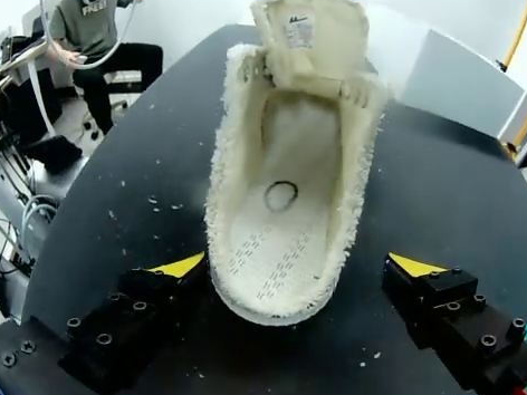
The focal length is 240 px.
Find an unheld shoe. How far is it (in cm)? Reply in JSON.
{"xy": [293, 135], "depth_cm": 21.5}
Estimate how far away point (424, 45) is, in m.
0.278
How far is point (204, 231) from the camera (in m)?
0.148
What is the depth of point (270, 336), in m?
0.113
